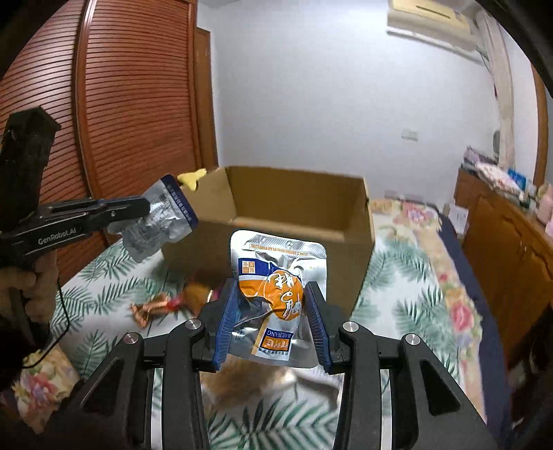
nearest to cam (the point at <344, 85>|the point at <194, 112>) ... point at <194, 112>
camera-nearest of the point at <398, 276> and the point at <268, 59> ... point at <398, 276>
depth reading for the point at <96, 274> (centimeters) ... 32.2
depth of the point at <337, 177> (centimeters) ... 39.3
